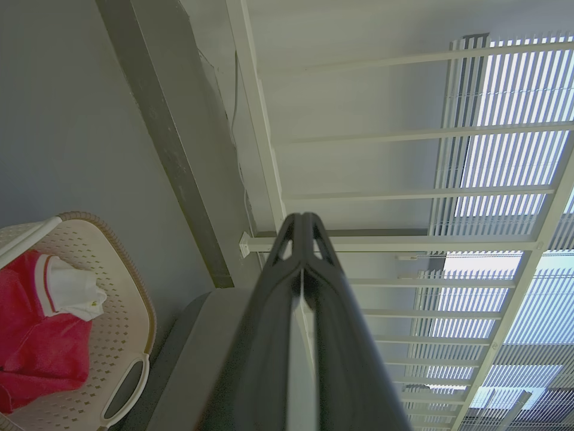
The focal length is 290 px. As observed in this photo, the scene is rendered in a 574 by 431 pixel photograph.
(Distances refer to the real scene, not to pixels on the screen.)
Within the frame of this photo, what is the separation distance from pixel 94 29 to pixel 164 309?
0.64 m

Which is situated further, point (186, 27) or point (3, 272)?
point (186, 27)

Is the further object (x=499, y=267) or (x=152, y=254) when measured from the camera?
(x=499, y=267)

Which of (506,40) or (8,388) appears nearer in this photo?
(8,388)

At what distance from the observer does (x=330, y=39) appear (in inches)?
32.22

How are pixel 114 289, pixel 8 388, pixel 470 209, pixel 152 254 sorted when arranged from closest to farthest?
1. pixel 8 388
2. pixel 114 289
3. pixel 152 254
4. pixel 470 209

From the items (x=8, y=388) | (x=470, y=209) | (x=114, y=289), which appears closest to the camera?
(x=8, y=388)

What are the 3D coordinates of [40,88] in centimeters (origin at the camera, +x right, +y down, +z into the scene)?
(-39.7, -20.3, 44.8)

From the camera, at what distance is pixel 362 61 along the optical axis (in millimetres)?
678

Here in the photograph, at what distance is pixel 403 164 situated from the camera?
1.05 m

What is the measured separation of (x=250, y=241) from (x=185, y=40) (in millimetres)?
670

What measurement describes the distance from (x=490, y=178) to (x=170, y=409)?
101.6cm

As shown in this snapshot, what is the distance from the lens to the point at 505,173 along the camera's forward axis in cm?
85.0

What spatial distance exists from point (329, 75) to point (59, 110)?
0.73 m

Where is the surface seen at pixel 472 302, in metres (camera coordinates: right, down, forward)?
(0.736, 0.347, 1.147)

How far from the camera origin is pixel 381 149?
3.357ft

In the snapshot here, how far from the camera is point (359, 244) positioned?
3.308 feet

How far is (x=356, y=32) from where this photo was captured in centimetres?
79.7

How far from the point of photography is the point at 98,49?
1.835 feet

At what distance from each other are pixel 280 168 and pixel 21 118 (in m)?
0.81

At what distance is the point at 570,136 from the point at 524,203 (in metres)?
0.29

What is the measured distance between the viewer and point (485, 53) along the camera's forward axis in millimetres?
764

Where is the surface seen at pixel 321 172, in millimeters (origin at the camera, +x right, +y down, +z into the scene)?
(133, -168, 1118)
